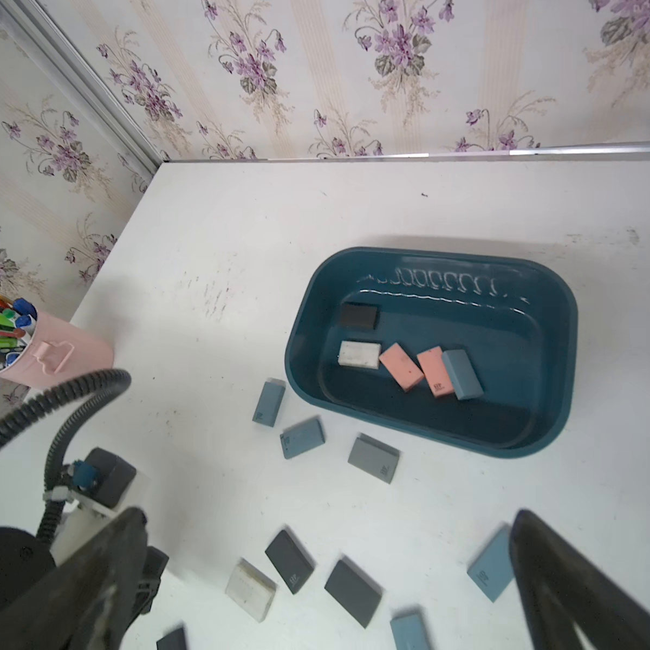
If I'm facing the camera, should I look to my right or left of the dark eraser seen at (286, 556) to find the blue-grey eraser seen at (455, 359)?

left

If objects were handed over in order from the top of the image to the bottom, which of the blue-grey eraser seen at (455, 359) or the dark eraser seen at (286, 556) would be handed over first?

the blue-grey eraser

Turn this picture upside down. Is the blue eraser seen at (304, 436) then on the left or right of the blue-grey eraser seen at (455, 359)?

right

